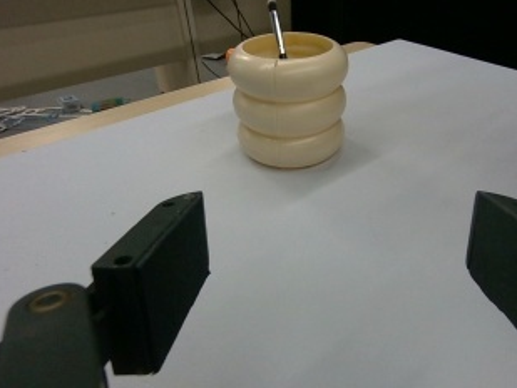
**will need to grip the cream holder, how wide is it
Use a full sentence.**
In reality, the cream holder is 9.6 cm wide.

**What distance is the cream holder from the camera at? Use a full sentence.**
Relative to the camera, the cream holder sits at a depth of 27.9 cm.

